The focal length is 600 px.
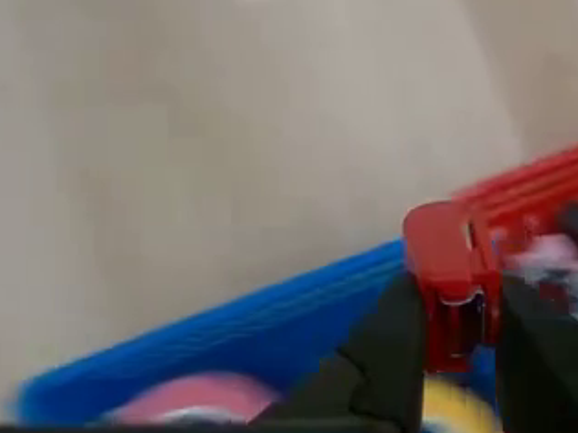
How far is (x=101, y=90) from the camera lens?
0.277m

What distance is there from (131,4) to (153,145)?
6.6cm

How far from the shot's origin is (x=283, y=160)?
0.867 ft

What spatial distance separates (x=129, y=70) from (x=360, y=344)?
229 millimetres

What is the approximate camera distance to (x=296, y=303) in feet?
0.682

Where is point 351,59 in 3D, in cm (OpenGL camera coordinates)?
(2.8, 7.1, -26.7)

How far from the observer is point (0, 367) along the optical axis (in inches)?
10.47

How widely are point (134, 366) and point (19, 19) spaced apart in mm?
169

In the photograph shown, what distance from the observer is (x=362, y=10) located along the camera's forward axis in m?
0.269

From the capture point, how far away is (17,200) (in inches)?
10.81

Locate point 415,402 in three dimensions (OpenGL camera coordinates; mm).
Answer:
(15, -22, -71)

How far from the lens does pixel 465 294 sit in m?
0.093

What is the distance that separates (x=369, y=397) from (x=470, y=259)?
4.3cm

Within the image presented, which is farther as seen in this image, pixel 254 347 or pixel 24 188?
pixel 24 188

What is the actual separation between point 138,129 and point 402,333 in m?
0.216

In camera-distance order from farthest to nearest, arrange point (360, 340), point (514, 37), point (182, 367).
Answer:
1. point (514, 37)
2. point (182, 367)
3. point (360, 340)

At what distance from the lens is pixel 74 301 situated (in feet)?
0.873

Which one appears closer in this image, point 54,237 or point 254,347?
point 254,347

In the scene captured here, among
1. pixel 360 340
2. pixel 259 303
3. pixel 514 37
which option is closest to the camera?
pixel 360 340

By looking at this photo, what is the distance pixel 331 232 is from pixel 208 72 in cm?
8.9

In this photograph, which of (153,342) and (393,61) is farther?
(393,61)

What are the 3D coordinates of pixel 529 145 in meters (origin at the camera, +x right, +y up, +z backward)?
(0.107, 0.032, -0.253)

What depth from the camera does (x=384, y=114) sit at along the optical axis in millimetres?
262
